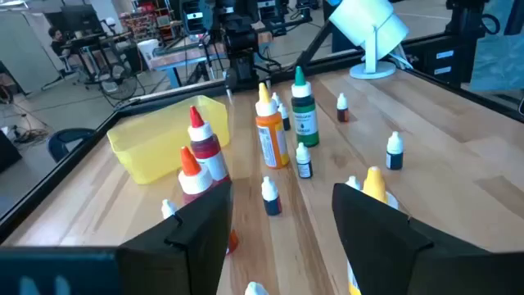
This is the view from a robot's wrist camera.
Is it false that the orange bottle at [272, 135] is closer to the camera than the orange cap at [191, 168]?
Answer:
Yes
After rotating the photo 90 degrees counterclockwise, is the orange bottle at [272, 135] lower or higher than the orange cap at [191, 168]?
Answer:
Higher
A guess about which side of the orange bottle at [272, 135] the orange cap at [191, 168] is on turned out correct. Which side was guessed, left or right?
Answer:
Left
